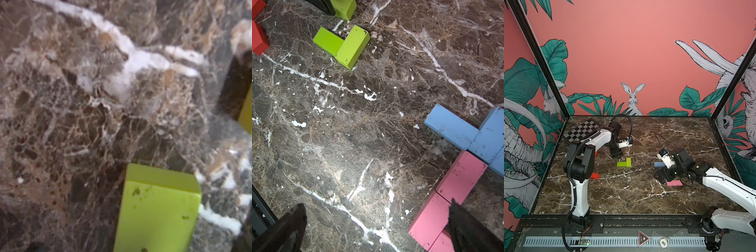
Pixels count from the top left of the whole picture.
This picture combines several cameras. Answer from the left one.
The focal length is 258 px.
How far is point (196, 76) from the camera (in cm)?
10.2
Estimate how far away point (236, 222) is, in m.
0.117
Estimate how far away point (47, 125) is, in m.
0.110
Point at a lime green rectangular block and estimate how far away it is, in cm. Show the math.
Position in the image: (152, 241)
Edge pixels: (115, 236), (187, 249)
Size in the image = √((187 − 115)² + (249 − 236)²) = 73 px
True size ≈ 3.0 cm
Distance from the camera = focal length × true size / size in the image = 258 × 3.0 / 73 = 10.6 cm
